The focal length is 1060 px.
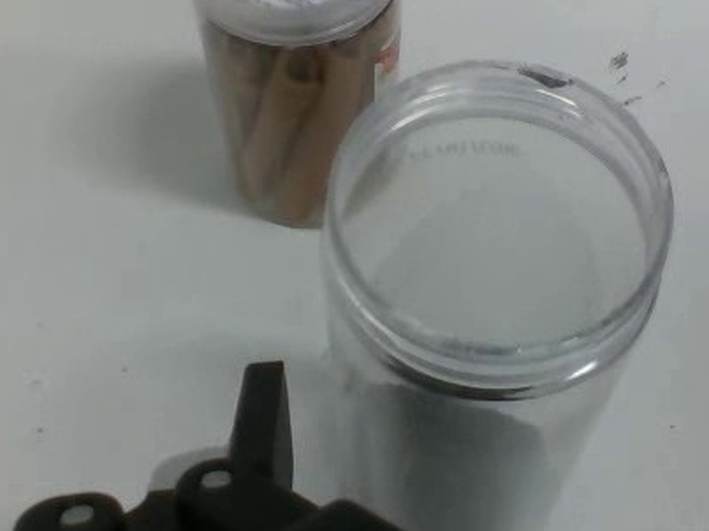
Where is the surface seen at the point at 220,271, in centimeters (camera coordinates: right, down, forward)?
(-4.8, 0.2, 38.5)

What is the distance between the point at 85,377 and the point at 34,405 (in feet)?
0.062

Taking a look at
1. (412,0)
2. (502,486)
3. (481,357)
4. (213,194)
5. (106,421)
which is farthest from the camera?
(412,0)

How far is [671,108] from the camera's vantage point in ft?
1.362

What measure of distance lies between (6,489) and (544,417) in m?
0.211

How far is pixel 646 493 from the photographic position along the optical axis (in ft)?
1.124

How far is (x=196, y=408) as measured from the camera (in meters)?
0.360

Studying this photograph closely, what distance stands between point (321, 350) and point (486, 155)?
0.609 feet

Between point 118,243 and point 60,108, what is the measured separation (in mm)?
69

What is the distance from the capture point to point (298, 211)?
0.384m

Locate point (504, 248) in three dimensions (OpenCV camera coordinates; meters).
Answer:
(0.026, -0.003, 0.187)

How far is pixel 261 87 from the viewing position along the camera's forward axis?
1.068ft

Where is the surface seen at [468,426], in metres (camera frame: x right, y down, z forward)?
(0.022, 0.031, 0.204)

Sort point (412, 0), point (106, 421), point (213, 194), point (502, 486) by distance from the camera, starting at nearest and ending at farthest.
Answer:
point (502, 486)
point (106, 421)
point (213, 194)
point (412, 0)

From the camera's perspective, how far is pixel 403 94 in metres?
0.198

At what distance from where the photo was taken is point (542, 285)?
0.184 meters

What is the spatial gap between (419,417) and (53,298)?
0.695 feet

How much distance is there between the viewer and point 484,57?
0.430m

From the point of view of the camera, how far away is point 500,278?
0.606 ft

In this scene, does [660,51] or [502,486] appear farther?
[660,51]

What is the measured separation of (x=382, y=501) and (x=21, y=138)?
22.5cm

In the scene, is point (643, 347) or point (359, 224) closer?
point (359, 224)
